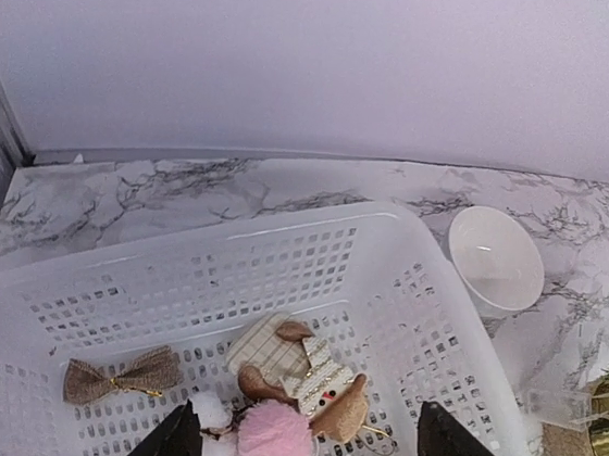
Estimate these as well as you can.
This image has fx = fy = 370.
- the depth at the surface at 542,428? Use millimeters. Answer in JSON.
- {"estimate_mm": 293}
- Work out which of the surface at 132,321 and the surface at 311,279 is closer to the camera. Answer in JSON.
- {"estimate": "surface at 132,321"}
- The surface at 245,307 is how far from the camera? Use millimeters. Answer in JSON.
- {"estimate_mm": 292}
- Along the camera's optical axis, how much farther is the surface at 548,222 than the surface at 422,242? Use millimeters. Answer in JSON.
- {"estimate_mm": 199}
- Checking: how far is the surface at 415,252 from my camera right now? Use millimeters. Answer in JSON.
- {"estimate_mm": 266}
